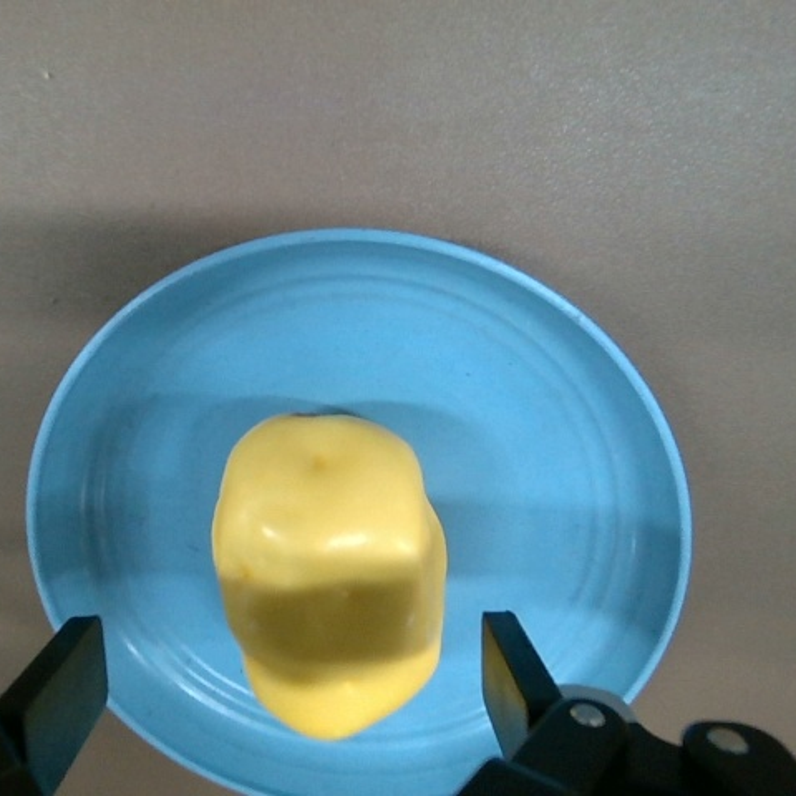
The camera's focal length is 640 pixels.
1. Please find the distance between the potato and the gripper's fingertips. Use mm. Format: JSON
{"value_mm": 18}
